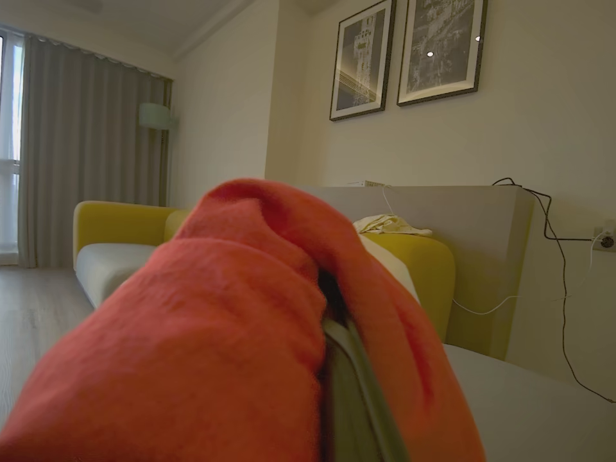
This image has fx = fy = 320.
Does the surface at 597,198 or the yellow sofa at 117,225 sit farther from the camera? Answer in JSON.
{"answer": "yellow sofa at 117,225"}
Work out how far the surface at 477,231 is from the yellow sofa at 117,225. In cm, please. Answer in JSON.
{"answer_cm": 232.4}
Next: depth of the surface at 208,135 minus depth of the surface at 548,239. In cm, please. Answer in JSON.
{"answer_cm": 149.3}
For this image, determine the depth of the surface at 609,162. In cm, please. Answer in JSON.
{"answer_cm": 103.9}
In terms of depth, which comes first from the camera: the surface at 156,75 or the surface at 477,231? Answer in JSON.
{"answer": "surface at 477,231"}
What is the depth value of the surface at 542,56, in cm? Answer in JSON.
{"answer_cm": 118.6}
